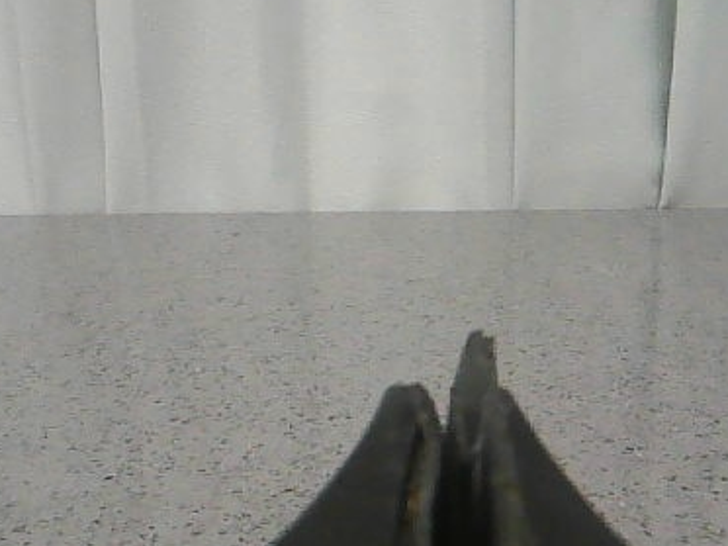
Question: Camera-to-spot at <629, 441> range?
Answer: about 0.373 meters

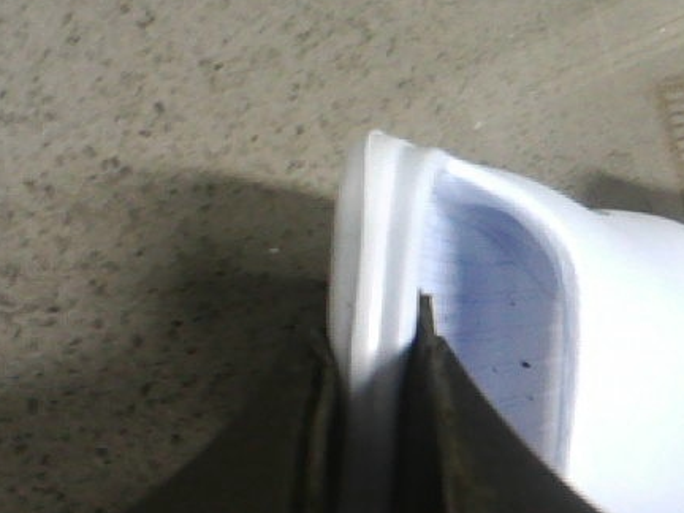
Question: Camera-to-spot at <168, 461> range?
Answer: about 0.167 meters

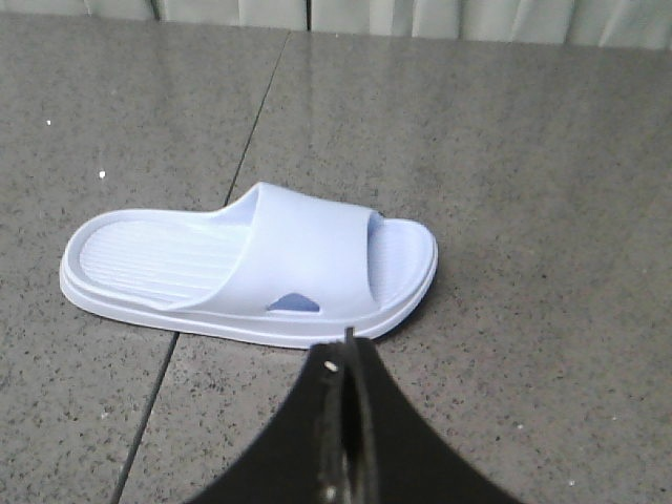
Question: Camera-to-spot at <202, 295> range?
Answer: about 0.310 meters

